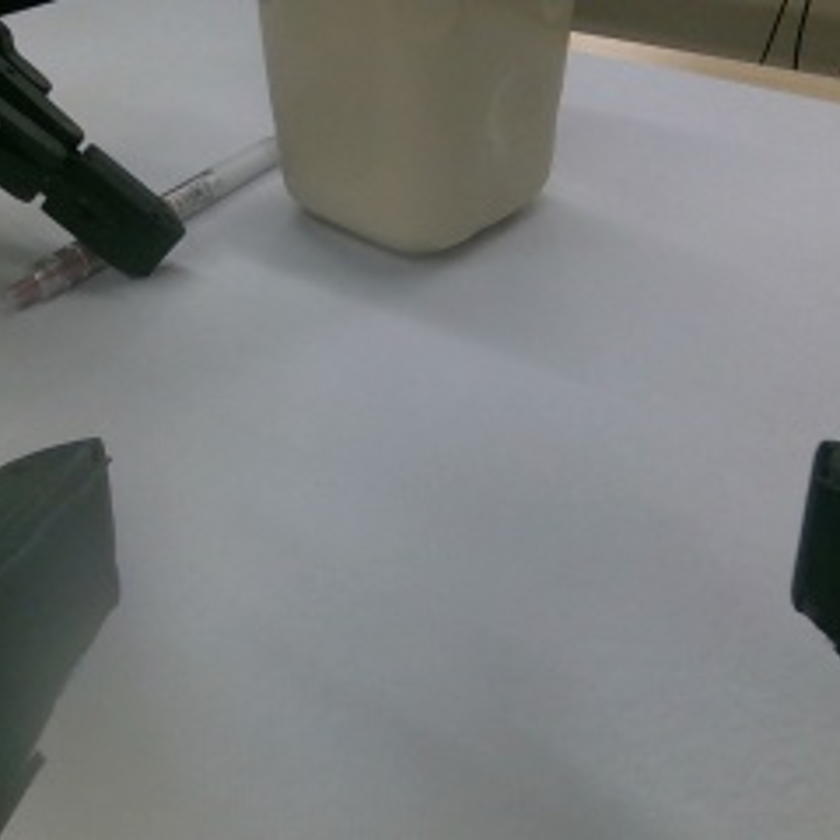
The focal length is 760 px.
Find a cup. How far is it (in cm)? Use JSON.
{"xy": [425, 106], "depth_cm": 21.8}
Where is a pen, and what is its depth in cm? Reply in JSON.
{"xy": [215, 173], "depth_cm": 30.0}
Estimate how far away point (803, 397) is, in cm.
20.2
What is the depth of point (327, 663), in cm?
15.0
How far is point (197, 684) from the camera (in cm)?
14.8
